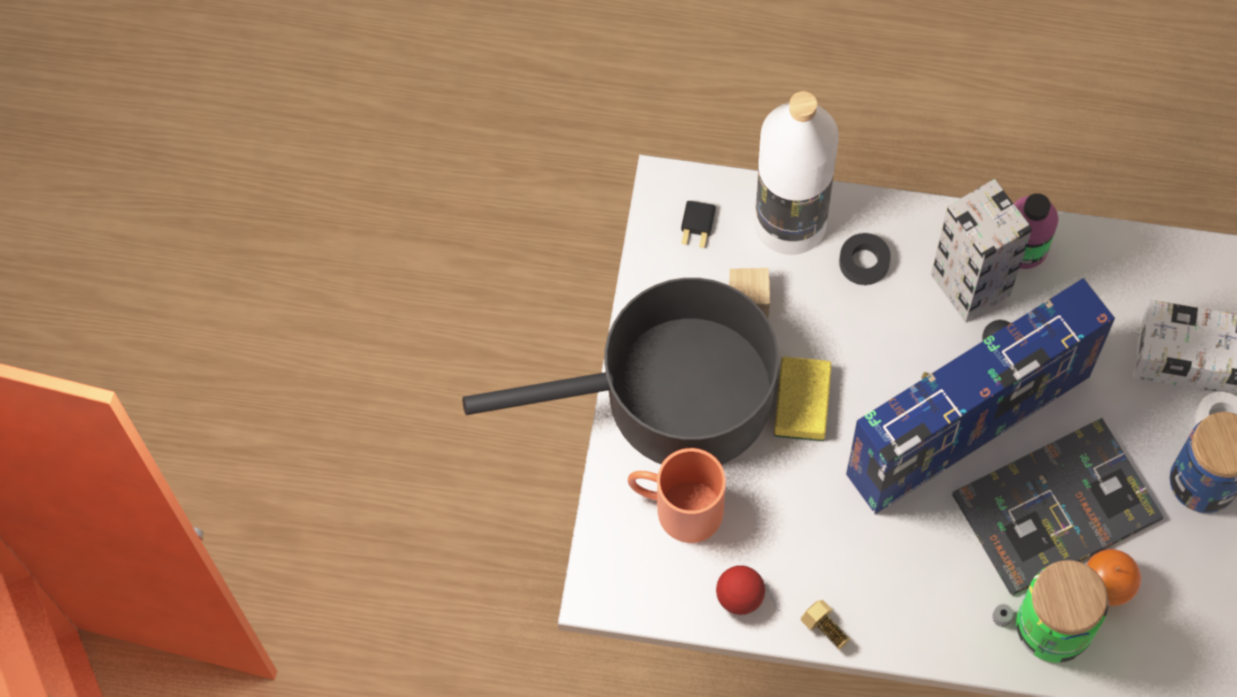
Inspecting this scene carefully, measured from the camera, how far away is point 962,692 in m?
3.653

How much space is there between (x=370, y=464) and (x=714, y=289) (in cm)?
107.8

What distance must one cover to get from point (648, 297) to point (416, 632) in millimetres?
1017

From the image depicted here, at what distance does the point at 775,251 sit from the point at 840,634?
489 mm

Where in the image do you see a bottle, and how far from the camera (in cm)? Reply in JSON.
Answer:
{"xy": [795, 175], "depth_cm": 279.3}

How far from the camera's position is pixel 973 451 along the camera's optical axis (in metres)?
2.895

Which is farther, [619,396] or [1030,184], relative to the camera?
[1030,184]

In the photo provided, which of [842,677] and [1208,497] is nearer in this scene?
[1208,497]

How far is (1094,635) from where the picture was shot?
8.998 feet

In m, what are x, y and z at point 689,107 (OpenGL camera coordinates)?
(0.116, 0.392, -4.023)

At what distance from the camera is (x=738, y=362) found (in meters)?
2.941

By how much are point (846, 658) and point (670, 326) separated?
0.453 metres

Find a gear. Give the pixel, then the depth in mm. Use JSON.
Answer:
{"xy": [1004, 611], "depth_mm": 2814}

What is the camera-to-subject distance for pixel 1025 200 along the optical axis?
2910 mm

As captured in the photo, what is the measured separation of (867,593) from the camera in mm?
2836

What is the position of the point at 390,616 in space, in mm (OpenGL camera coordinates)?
(-342, -403, -3713)

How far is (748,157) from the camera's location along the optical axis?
13.081ft

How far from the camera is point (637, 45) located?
13.345 feet

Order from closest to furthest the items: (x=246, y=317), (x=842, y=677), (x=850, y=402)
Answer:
(x=850, y=402)
(x=842, y=677)
(x=246, y=317)
